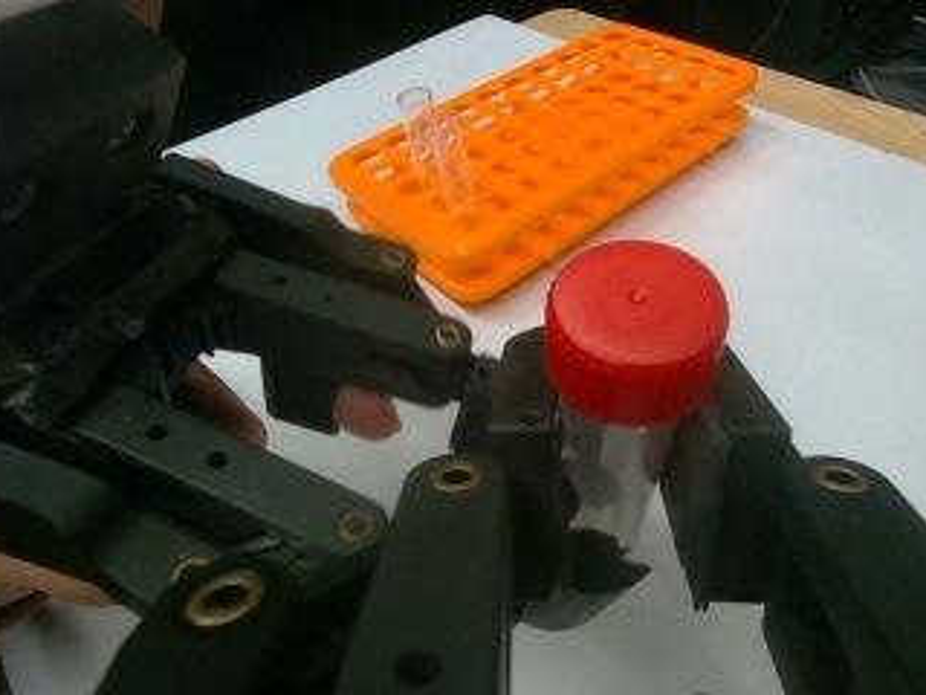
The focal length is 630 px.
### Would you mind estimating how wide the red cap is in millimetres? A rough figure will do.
About 20 mm.

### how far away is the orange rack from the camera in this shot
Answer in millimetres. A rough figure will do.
About 360 mm.

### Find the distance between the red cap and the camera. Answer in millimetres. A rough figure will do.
About 73 mm.

